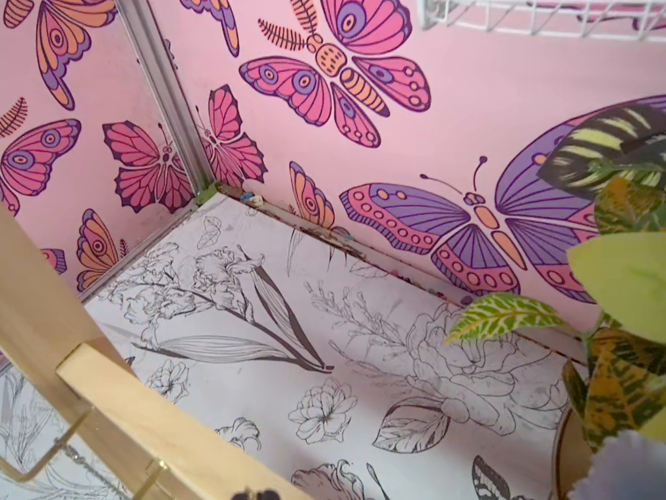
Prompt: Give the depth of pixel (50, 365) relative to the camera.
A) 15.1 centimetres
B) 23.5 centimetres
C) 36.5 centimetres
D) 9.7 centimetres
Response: A)

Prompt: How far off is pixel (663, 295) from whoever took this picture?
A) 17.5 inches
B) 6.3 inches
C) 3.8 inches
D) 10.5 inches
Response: B)

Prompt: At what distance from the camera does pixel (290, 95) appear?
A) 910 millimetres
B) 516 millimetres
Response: B)

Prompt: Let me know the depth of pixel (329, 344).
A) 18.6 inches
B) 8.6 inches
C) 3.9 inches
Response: A)

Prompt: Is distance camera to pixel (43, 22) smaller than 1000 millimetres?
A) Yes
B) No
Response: A)

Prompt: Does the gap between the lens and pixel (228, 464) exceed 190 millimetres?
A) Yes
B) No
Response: B)

